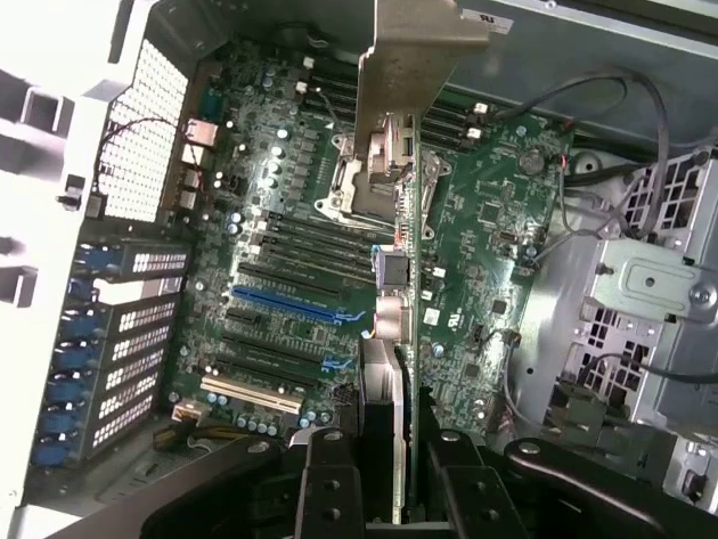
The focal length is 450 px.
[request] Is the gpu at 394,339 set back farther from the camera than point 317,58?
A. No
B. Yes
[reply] A.
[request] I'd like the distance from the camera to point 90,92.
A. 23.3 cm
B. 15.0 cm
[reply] A.
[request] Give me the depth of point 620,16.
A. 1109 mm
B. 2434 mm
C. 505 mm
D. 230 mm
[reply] D.
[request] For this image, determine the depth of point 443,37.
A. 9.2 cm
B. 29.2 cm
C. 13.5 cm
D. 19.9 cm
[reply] A.
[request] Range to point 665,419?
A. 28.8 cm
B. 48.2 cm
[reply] A.
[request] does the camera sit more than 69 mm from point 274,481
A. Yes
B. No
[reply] A.
